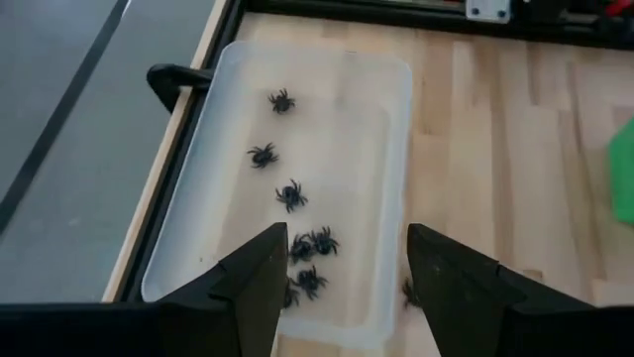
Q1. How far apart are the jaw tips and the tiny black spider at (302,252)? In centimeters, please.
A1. About 20.1 centimeters from the tiny black spider at (302,252).

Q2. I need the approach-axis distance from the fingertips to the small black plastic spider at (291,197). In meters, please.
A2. That'd be 0.200 meters.

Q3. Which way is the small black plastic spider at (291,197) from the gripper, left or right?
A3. Left, judging by the image.

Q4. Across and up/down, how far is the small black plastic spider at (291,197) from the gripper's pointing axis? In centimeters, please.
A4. The in-plane displacement from the gripper axis to the small black plastic spider at (291,197) amounts to 3.9 centimeters to the left and 7.0 centimeters down.

